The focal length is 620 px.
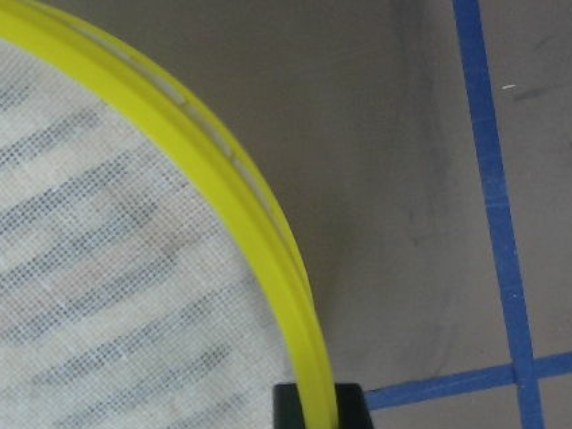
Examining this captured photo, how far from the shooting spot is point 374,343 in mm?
276

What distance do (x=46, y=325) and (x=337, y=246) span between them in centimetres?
13.6

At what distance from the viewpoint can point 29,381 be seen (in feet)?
0.54

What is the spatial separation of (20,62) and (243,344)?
8.6 centimetres

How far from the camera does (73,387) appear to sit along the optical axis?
6.50 inches

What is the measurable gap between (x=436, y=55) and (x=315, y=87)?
5.1cm

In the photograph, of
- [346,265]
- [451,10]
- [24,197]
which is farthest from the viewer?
[346,265]

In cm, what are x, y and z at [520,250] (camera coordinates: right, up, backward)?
(10.0, -1.5, -26.8)

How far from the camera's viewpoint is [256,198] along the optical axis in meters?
0.13

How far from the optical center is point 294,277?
0.13 metres

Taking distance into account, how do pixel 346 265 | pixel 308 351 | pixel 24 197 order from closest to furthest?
1. pixel 308 351
2. pixel 24 197
3. pixel 346 265

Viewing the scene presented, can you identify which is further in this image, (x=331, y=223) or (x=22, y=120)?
(x=331, y=223)

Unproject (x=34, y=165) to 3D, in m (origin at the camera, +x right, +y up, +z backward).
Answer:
(-0.061, 0.012, -0.150)

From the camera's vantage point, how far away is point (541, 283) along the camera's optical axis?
271mm

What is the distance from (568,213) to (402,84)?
90 millimetres

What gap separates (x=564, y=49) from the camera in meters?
0.25

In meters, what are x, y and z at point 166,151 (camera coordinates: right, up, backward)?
(-0.023, 0.012, -0.120)

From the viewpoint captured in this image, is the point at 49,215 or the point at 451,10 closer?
the point at 49,215

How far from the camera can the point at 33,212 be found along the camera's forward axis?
6.04 inches

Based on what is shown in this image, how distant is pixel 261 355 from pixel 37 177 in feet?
0.23

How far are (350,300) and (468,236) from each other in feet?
0.19

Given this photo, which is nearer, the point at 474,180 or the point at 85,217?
the point at 85,217

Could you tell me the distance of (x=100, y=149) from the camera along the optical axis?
14.9cm
